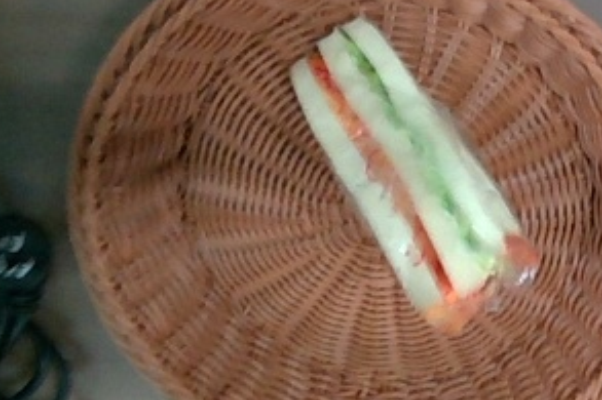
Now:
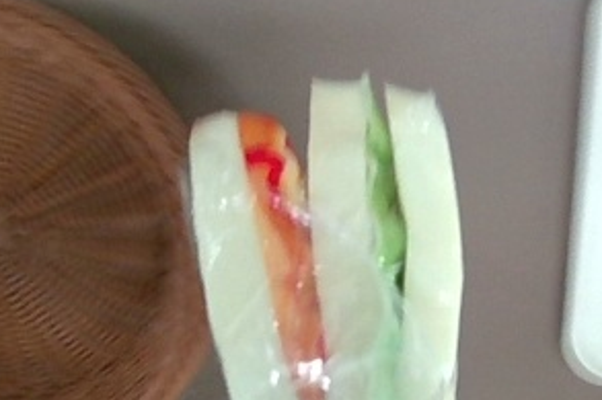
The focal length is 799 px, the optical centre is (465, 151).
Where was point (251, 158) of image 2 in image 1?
moved
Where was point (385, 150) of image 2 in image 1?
moved
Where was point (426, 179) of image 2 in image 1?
moved
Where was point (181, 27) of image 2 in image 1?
out of view
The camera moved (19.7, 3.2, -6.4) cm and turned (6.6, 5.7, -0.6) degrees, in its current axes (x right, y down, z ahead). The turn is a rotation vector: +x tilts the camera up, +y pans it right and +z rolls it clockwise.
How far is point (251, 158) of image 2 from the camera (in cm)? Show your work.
In image 1: it moved, so can't triangulate
Estimated depth ≈ 14.3 cm
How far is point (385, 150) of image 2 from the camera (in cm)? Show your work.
In image 1: it moved, so can't triangulate
Estimated depth ≈ 15.2 cm
